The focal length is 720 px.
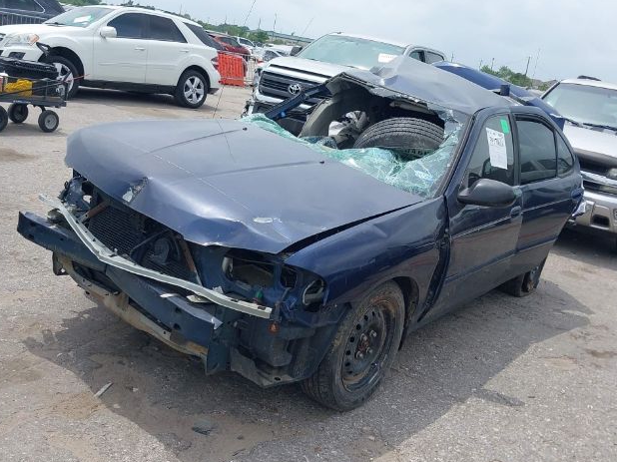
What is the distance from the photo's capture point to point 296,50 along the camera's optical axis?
1275 cm

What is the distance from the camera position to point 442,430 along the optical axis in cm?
396

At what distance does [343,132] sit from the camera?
5.39m

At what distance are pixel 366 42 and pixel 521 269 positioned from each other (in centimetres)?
720

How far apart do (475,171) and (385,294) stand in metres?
1.20

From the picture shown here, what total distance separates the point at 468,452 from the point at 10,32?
1078 centimetres

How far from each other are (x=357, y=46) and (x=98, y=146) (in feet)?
28.3

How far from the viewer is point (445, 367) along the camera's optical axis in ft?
15.7

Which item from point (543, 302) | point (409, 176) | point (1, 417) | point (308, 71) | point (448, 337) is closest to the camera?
point (1, 417)

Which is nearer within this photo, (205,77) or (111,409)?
(111,409)

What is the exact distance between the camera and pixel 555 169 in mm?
5859

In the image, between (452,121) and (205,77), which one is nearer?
(452,121)

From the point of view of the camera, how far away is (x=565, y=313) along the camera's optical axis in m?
6.33

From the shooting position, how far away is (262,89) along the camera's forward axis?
1162 cm

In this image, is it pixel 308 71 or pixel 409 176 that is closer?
pixel 409 176

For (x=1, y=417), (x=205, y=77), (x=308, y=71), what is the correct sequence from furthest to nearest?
(x=205, y=77)
(x=308, y=71)
(x=1, y=417)

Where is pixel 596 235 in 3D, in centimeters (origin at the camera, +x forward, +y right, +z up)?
(903, 361, -6)

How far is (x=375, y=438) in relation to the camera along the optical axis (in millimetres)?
3759

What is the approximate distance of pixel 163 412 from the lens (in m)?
3.63

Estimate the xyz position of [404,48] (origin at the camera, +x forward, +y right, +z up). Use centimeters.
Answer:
(1194, 160, 304)

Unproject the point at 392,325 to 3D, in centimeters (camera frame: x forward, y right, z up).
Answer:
(409, 48, -54)

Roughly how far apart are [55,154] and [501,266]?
5.76m

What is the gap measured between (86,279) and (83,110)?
912cm
